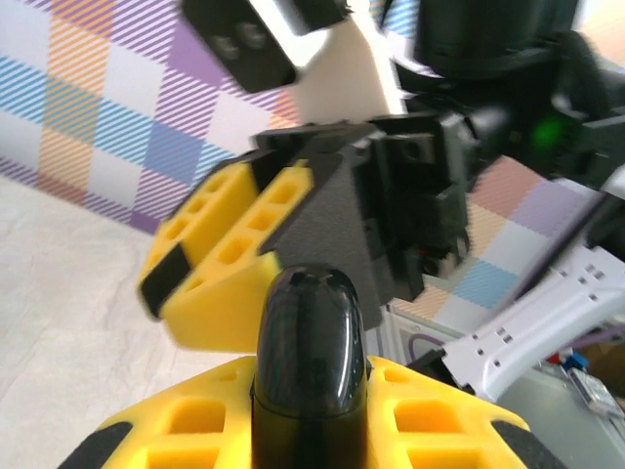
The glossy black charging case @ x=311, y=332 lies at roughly 2.5 inches from the camera.
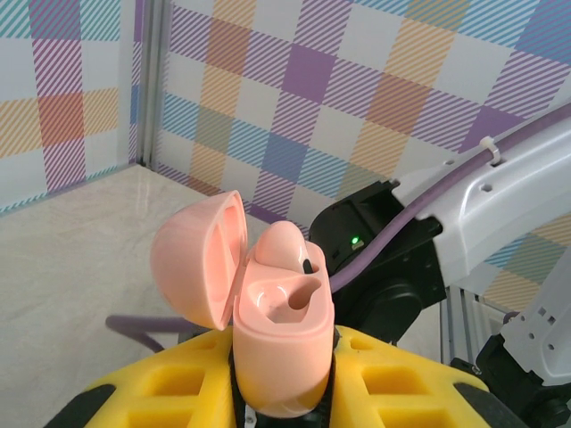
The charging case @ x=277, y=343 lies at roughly 2.5 inches from the camera.
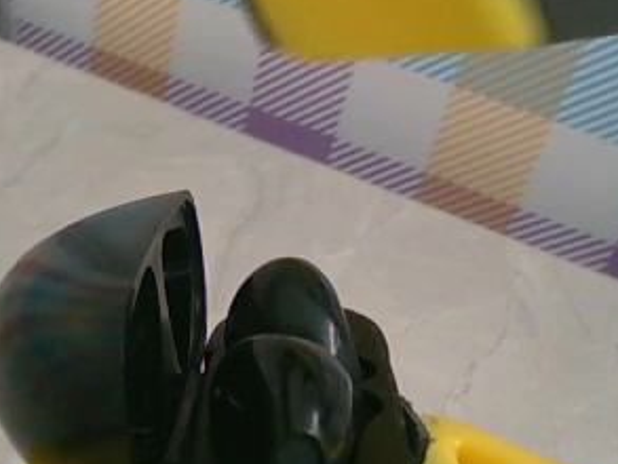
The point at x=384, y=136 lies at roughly 29.5 inches from the camera.
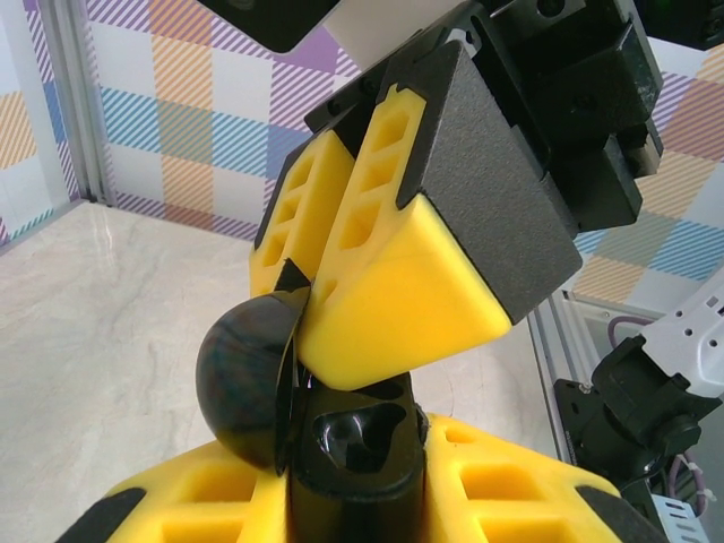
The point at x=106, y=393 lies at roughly 17.1 inches from the camera.
